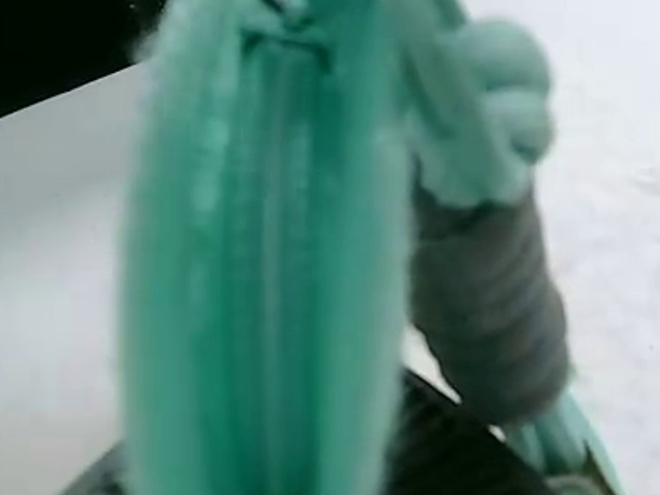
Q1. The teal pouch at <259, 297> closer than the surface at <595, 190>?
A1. yes

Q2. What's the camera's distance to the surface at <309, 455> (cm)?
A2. I'd say 11.6 cm.

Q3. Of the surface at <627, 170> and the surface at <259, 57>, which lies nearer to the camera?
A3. The surface at <259, 57> is in front.

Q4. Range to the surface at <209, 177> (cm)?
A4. Somewhere near 11.1 cm.

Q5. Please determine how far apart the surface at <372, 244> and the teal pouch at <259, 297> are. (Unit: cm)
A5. Roughly 1.9 cm in a straight line.

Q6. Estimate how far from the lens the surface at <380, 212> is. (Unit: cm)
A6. About 10.8 cm.

